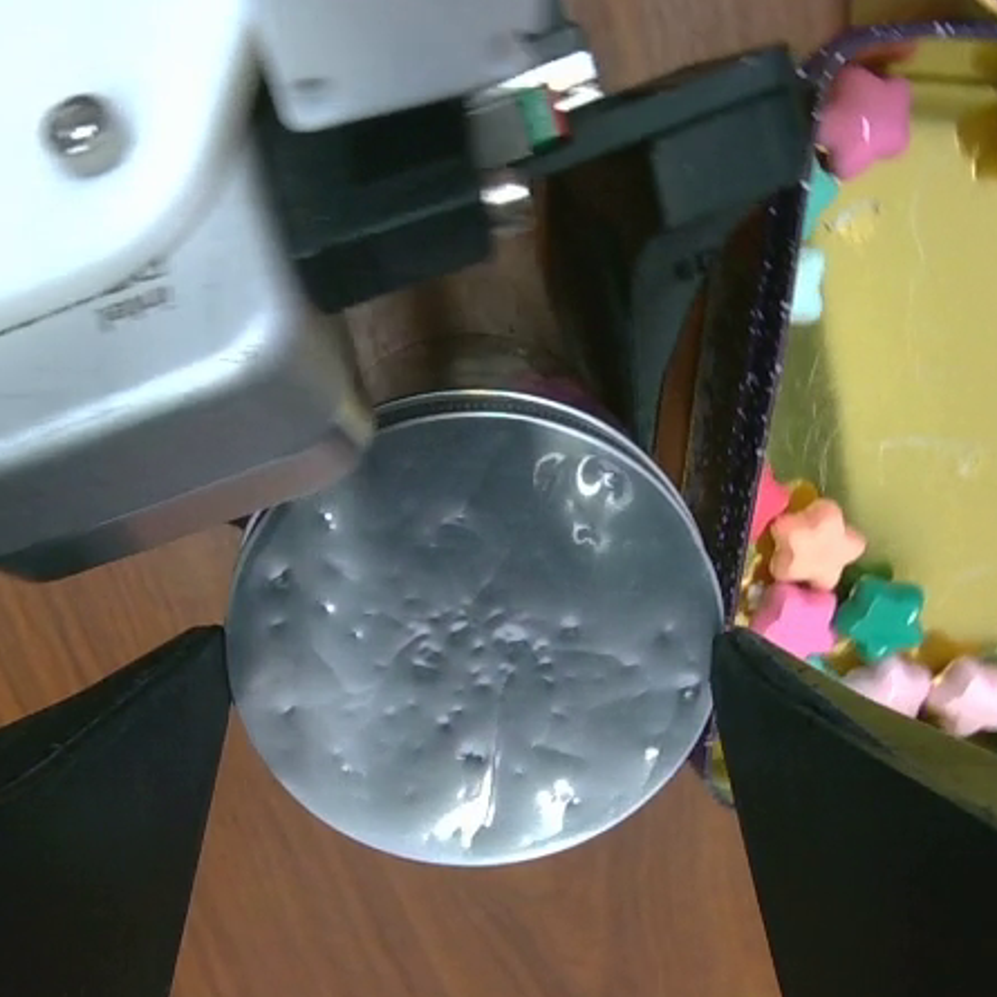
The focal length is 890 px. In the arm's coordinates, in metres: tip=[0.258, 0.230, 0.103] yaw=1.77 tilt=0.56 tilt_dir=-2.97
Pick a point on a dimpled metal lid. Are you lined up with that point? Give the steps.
Dimpled metal lid: pixel (473, 628)
Where the gripper would land: (471, 646)
Gap right in the image ~ 0.000 m
Gap up in the image ~ 0.004 m
Image right, in the arm's axes = (cos(yaw), sin(yaw)) = (cos(1.77), sin(1.77)) = (-0.198, 0.980)
Image up, in the arm's axes = (-sin(yaw), cos(yaw)) = (-0.980, -0.198)
Move = gap right * image right + gap up * image up = 0.000 * (-0.198, 0.980) + 0.004 * (-0.980, -0.198) = (-0.004, -0.001) m
Target = tip + move = (0.258, 0.230) + (-0.004, -0.001) = (0.254, 0.229) m
Distance to move = sqrt((-0.004)**2 + (-0.001)**2) = 0.004 m
Lined up (within 0.02 m)? 0.004 < 0.02, so yes
